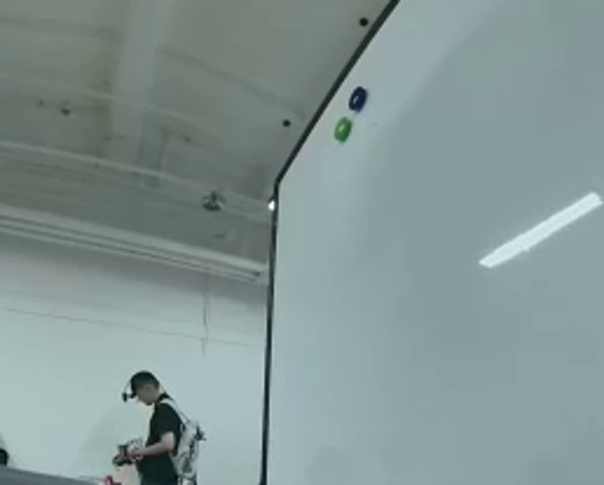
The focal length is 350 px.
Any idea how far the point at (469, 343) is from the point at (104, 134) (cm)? 357.9 cm
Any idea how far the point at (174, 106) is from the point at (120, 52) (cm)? 61.5 cm
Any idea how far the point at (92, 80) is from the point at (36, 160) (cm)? 90.1 cm
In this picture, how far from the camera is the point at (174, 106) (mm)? 2936 mm
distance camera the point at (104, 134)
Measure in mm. 3052 mm
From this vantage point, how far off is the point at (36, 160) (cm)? 283.3 cm
